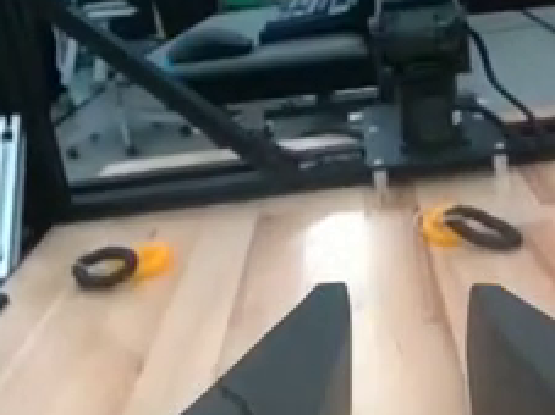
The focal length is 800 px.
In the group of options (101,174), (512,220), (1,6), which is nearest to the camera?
(512,220)

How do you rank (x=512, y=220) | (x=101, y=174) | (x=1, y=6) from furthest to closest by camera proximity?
(x=101, y=174)
(x=1, y=6)
(x=512, y=220)

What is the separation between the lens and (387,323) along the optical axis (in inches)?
18.82

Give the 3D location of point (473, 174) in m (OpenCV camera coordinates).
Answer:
(0.175, -0.029, 0.694)

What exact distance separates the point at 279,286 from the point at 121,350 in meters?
0.114

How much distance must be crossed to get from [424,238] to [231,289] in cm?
14.8

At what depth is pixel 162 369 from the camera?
0.476 metres

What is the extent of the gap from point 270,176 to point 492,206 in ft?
0.686

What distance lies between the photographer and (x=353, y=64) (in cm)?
102.6

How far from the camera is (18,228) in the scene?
0.694 meters

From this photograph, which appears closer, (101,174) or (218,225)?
(218,225)

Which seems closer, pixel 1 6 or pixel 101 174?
pixel 1 6

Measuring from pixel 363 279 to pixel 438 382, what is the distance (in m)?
0.138

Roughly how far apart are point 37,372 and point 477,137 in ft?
1.384

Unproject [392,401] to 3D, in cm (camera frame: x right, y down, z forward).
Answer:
(6.0, 9.9, 40.6)

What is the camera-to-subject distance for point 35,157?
0.730 metres

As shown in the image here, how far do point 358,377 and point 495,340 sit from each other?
1.151 ft

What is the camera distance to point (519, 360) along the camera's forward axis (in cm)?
8.1

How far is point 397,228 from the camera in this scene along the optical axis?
61.2 cm

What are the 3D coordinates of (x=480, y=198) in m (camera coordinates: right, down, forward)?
(0.167, -0.007, 0.637)

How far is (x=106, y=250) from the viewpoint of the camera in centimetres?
61.9

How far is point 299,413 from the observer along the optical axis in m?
0.069
